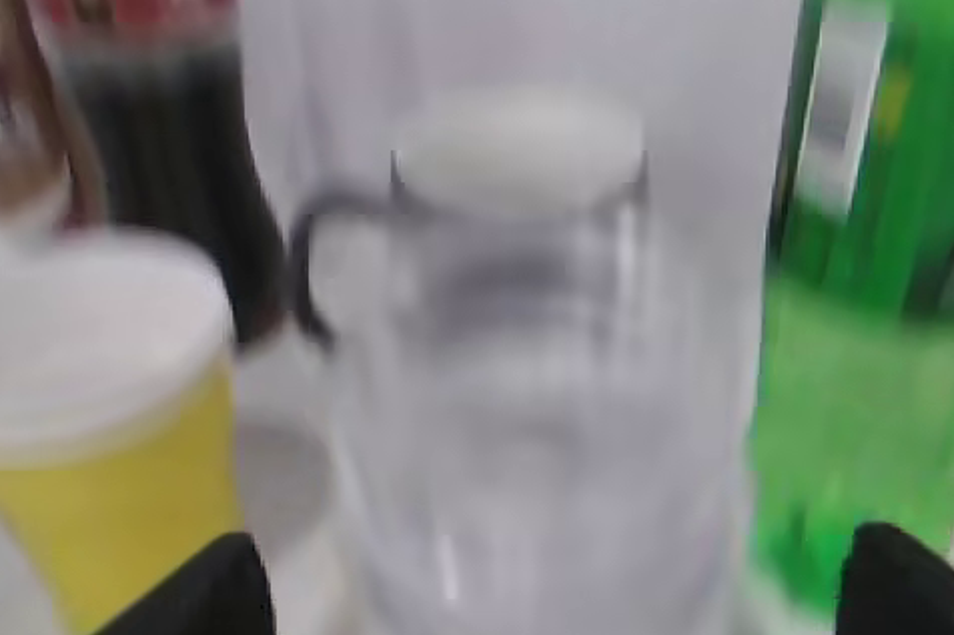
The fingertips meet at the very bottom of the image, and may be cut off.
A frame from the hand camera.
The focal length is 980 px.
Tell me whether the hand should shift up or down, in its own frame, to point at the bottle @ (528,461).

Down.

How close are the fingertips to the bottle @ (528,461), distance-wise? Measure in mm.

188 mm.

